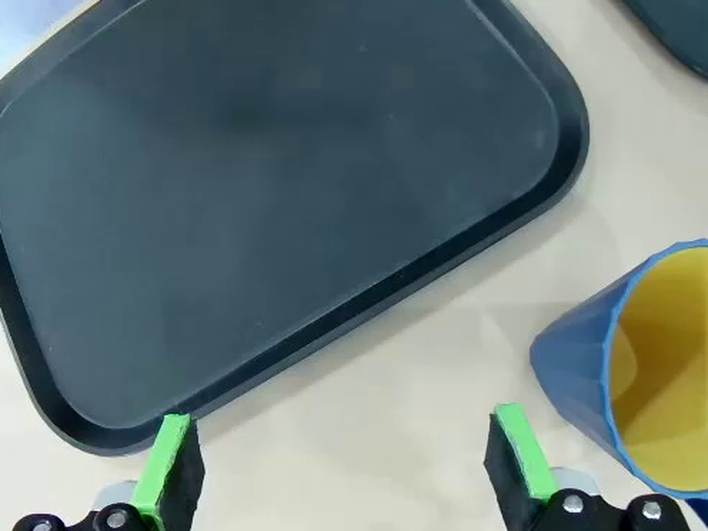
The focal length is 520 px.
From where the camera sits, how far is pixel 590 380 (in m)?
0.14

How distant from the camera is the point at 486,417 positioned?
0.24m

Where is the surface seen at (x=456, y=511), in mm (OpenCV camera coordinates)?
(52, 123, 236)

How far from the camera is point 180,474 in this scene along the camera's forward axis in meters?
0.12

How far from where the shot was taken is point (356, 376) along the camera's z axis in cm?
25.0

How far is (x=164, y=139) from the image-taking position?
10.76 inches

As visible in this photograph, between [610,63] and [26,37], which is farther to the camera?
[26,37]

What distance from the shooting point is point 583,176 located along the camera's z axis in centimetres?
25.4

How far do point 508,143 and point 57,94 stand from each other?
279 mm

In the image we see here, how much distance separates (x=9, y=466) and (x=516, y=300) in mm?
318

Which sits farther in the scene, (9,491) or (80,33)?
(80,33)

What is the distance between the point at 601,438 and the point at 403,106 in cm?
19.1

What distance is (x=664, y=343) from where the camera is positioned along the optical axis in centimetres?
20.5

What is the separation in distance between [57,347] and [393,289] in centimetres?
19.3

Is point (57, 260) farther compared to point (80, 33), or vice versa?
point (80, 33)

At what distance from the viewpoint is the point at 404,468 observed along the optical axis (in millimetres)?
241

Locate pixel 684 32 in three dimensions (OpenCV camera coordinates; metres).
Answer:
(0.210, -0.150, 0.257)

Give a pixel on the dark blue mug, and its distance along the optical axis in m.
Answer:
[665, 380], 0.200 m
